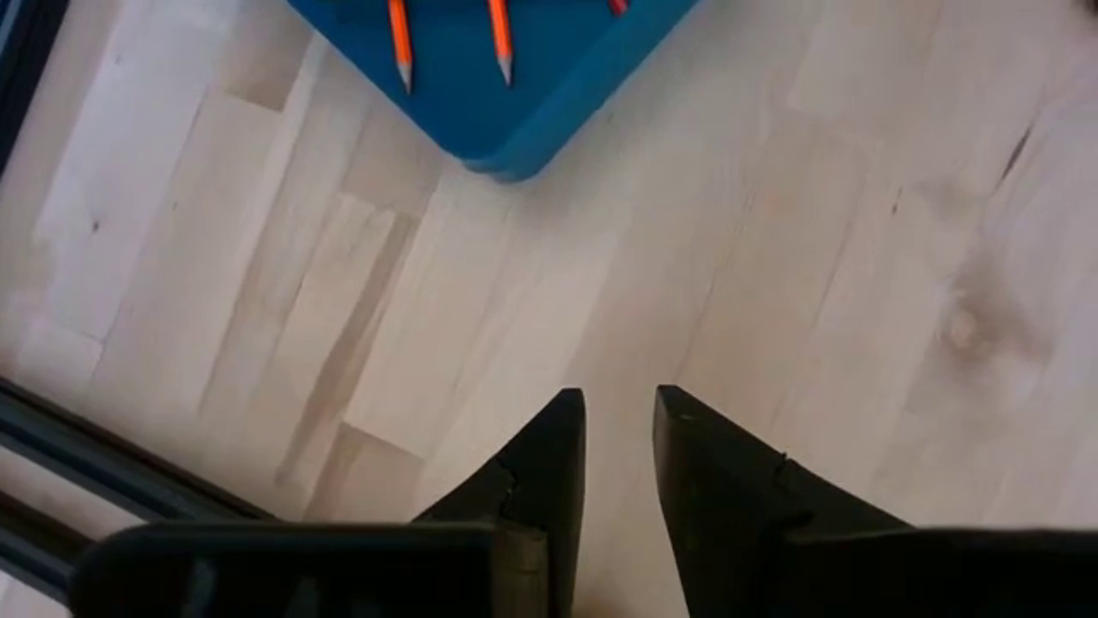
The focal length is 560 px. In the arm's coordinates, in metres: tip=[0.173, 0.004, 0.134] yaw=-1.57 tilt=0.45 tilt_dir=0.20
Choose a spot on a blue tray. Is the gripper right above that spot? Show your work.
Blue tray: at (458, 78)
Going straight down, the gripper lands at: (609, 382)
Offset right in the picture ≈ -0.071 m
Offset up in the picture ≈ 0.150 m
Picture right, in the arm's axes = (cos(yaw), sin(yaw)) = (cos(-1.57), sin(-1.57)) = (0.001, -1.000)
Picture up, in the arm's axes = (-sin(yaw), cos(yaw)) = (1.000, 0.001)
Move = offset right × picture right + offset up × picture up = -0.071 × (0.001, -1.000) + 0.150 × (1.000, 0.001) = (0.150, 0.071) m
Goal = tip + move = (0.173, 0.004) + (0.150, 0.071) = (0.323, 0.075) m
Distance to move = √(0.150² + 0.071²) = 0.166 m
Lined up (within 0.02 m)? 0.166 ≥ 0.02, so no
